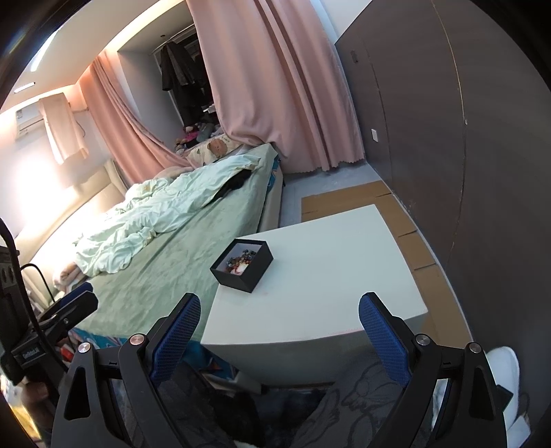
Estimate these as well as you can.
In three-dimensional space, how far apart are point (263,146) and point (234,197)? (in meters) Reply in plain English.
Going straight from point (263,146) to point (234,197) covers 0.89 meters.
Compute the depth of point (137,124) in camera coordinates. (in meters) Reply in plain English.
From where the picture was taken, point (137,124) is about 1.62 meters away.
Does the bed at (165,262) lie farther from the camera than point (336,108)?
no
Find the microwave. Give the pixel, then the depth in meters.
I don't see a microwave.
